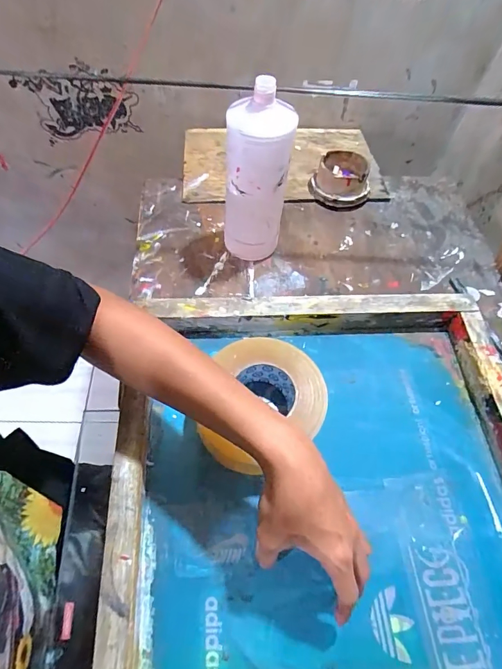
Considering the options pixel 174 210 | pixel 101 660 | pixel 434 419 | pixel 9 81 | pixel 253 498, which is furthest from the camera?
pixel 9 81

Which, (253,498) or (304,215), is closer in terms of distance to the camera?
(253,498)

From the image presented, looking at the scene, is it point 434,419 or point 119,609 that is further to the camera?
point 434,419

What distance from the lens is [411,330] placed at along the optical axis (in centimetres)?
56.7

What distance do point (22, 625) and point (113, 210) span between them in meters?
0.89

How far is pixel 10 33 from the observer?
69.0cm

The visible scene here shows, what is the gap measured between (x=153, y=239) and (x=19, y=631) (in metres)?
0.50

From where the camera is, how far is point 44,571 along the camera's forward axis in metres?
0.38

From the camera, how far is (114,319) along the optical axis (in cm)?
35.4

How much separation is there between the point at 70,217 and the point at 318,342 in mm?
775

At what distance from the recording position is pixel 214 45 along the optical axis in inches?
31.45

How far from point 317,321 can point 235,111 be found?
27.1cm

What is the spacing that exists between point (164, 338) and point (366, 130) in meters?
0.72

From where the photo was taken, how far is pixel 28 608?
1.008 feet

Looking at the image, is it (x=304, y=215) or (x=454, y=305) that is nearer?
(x=454, y=305)

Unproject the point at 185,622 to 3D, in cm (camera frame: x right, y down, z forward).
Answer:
(-6.2, 26.8, 37.2)

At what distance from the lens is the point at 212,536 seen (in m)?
0.41

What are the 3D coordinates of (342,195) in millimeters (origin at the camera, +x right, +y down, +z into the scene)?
(149, -231, 672)

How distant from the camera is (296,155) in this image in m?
0.77

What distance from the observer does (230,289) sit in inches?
23.04

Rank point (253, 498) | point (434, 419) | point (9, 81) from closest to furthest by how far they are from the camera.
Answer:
point (253, 498) < point (434, 419) < point (9, 81)

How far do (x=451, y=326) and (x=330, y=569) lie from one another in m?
0.38

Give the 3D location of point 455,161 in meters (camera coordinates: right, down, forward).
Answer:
(0.403, -0.344, 0.817)
